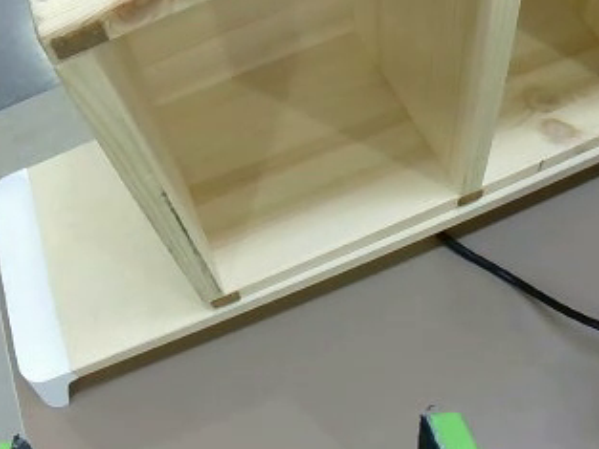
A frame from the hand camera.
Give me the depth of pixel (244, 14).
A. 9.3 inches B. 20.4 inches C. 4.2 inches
B. 20.4 inches
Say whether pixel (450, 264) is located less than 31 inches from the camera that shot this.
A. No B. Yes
B. Yes
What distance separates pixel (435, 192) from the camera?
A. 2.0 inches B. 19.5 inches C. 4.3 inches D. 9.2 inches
B. 19.5 inches
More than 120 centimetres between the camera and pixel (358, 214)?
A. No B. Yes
A. No
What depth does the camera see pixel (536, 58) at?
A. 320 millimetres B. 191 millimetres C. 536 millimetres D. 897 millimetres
C. 536 millimetres
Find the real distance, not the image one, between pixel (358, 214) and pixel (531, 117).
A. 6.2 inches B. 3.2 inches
A. 6.2 inches
